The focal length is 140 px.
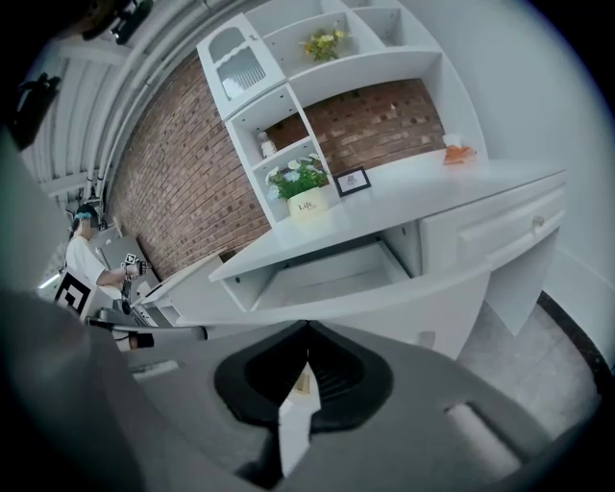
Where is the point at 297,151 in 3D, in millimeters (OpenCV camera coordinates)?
(-45, -367, 504)

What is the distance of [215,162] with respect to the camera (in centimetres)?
80.9

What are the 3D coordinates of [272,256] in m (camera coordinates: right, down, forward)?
(-0.058, 0.017, 0.226)

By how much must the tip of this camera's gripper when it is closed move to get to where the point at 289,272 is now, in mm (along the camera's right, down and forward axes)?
(-55, 33, 352)

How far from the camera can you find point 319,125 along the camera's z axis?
0.653 m

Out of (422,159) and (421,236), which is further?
(422,159)

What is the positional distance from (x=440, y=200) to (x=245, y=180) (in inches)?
38.01

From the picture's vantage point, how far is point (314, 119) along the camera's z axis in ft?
2.108

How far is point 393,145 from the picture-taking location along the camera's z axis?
63.6 cm

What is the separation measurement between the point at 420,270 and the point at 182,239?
164.8 centimetres

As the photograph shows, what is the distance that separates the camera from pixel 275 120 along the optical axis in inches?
22.79

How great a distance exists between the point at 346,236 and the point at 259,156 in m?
0.657

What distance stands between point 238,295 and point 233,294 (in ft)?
0.045

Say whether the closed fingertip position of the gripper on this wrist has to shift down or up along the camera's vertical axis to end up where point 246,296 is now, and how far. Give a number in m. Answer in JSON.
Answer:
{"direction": "down", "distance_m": 0.076}

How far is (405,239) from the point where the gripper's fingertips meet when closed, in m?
0.224

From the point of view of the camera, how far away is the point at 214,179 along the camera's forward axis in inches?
33.66

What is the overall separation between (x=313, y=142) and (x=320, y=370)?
1.867 feet

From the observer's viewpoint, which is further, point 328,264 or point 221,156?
point 221,156

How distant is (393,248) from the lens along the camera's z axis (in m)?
0.322

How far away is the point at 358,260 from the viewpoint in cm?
39.7

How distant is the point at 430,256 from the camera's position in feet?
0.571

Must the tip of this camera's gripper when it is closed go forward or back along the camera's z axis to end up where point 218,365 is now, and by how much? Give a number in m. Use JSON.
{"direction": "back", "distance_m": 0.059}

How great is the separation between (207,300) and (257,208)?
66.1 centimetres

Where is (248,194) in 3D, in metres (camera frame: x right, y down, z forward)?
(-0.393, -0.332, 0.871)

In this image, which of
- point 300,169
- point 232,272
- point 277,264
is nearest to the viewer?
point 232,272

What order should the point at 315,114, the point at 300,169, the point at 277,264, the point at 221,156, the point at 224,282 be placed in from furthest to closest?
the point at 221,156, the point at 315,114, the point at 277,264, the point at 300,169, the point at 224,282

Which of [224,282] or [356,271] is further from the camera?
[356,271]
